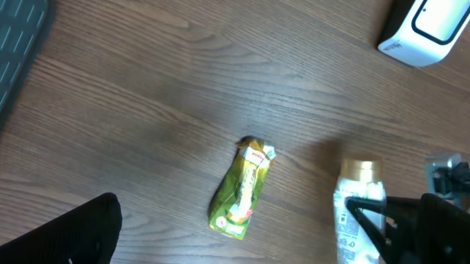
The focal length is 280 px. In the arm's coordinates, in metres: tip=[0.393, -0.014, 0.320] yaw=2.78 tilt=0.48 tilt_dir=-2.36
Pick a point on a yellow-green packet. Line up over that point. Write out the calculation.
Yellow-green packet: pixel (236, 198)
Spot straight below the gripper: (216, 129)
Offset right in the picture ~ 0.025 m
Offset up in the picture ~ -0.091 m
Picture right, in the arm's axes = (cos(yaw), sin(yaw)) = (cos(2.78), sin(2.78)) = (-0.935, 0.354)
Picture up, in the arm's axes = (-sin(yaw), cos(yaw)) = (-0.354, -0.935)
Move = offset right * picture right + offset up * picture up = 0.025 * (-0.935, 0.354) + (-0.091) * (-0.354, -0.935) = (0.009, 0.094) m
Target = tip + move = (0.393, -0.014) + (0.009, 0.094) = (0.402, 0.080) m
Distance to move = sqrt(0.009**2 + 0.094**2) = 0.094 m
Lined up before moving (within 0.02 m)? 0.094 >= 0.02, so no
